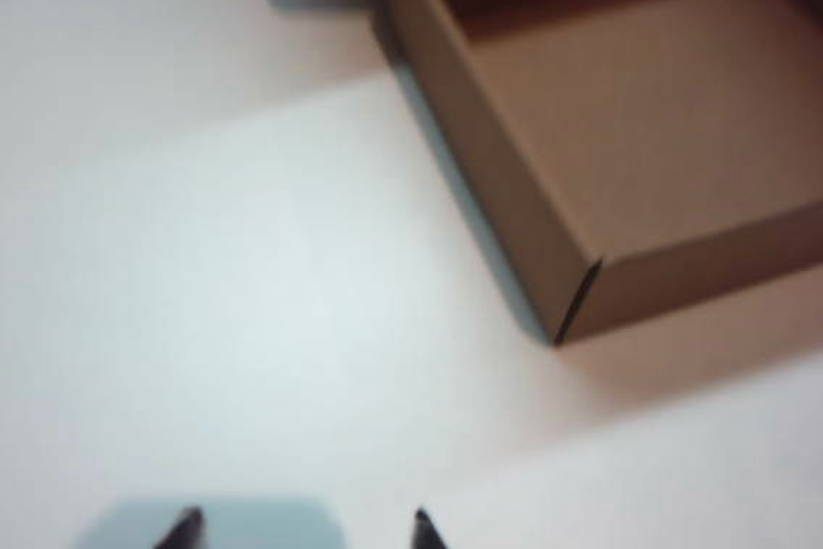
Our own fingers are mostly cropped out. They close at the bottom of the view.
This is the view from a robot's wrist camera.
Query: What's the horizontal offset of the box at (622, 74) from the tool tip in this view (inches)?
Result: Right by 5.0 inches.
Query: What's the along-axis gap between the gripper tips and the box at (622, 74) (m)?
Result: 0.257 metres.
